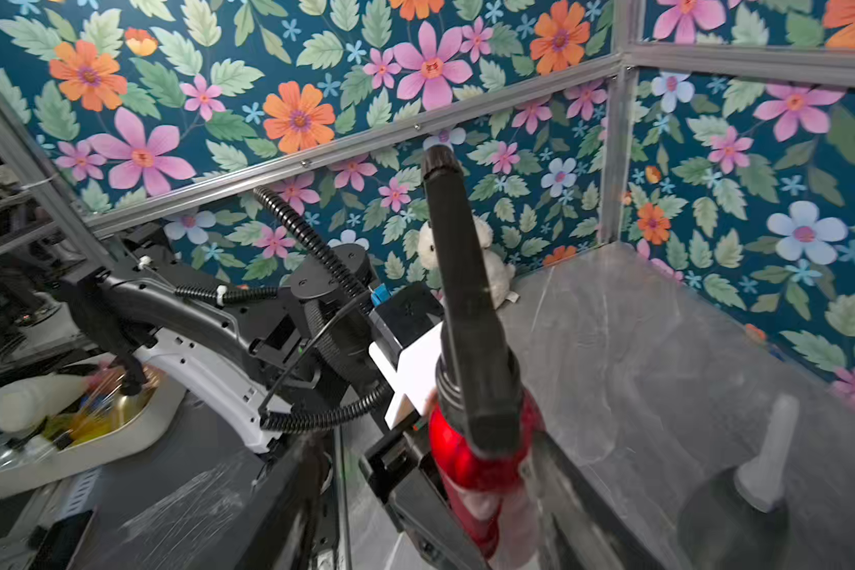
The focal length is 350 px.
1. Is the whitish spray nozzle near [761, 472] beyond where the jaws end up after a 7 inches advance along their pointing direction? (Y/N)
N
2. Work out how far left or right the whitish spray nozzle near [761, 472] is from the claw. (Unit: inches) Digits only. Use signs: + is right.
11.7
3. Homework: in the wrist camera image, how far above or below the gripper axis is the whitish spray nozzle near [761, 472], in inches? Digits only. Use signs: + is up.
-7.9
